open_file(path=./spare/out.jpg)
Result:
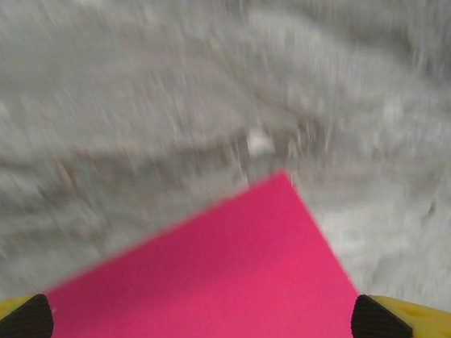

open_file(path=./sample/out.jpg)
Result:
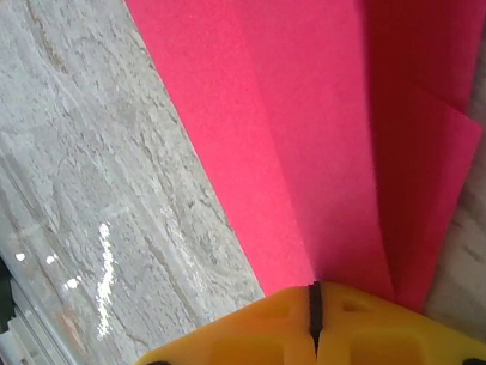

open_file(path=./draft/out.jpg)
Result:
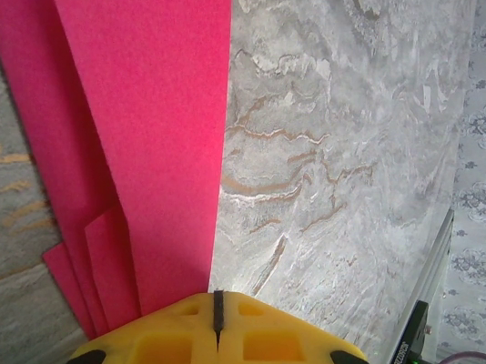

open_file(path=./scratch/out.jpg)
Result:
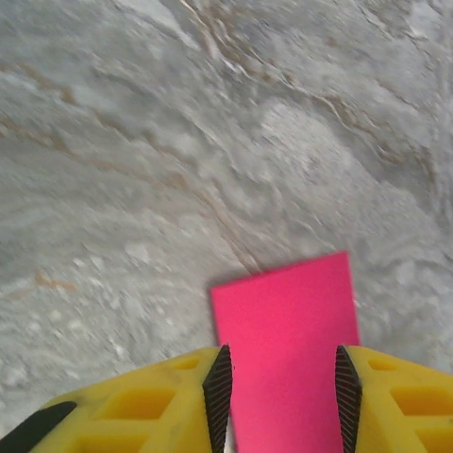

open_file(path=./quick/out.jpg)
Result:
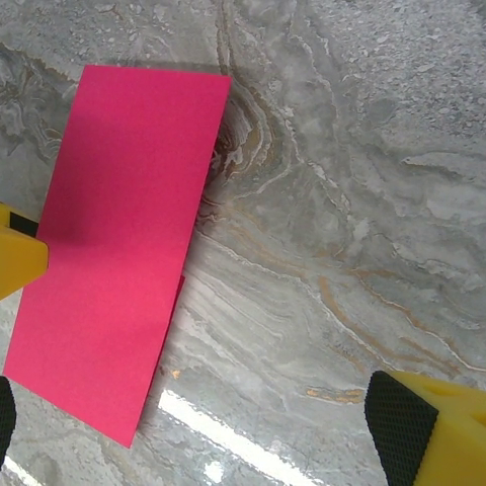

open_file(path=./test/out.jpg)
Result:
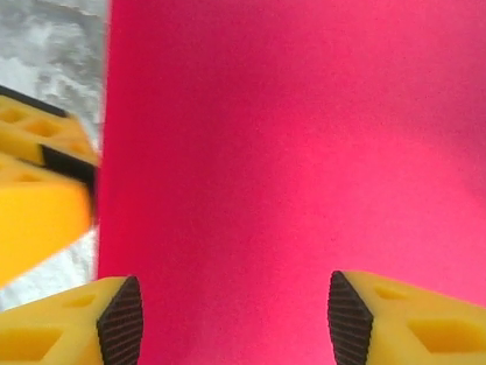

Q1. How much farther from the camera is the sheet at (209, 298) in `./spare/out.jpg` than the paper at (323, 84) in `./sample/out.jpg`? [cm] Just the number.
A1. 12.2

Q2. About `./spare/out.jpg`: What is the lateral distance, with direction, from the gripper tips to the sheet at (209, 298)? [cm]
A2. 0.6 right

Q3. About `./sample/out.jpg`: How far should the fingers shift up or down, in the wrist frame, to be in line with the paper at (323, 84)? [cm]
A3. 4.6 up

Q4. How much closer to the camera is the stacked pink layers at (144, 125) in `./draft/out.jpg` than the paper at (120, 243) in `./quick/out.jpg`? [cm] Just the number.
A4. 14.4

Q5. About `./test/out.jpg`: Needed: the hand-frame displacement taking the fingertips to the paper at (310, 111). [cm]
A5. 2.6 right; 1.1 up; 6.8 forward

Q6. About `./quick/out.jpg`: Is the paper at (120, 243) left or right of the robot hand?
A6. left

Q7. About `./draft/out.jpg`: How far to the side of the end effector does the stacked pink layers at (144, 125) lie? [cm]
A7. 1.4 left

